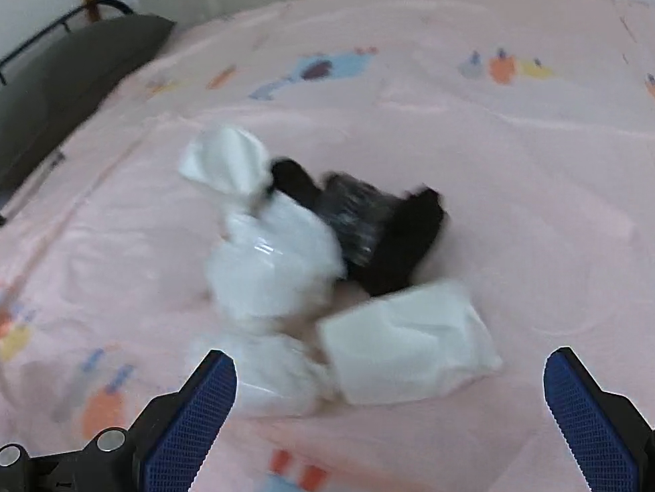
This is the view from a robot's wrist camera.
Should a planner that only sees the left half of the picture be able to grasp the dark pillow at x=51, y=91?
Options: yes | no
yes
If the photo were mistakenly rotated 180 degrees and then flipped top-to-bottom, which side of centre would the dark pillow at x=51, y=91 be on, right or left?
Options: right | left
right
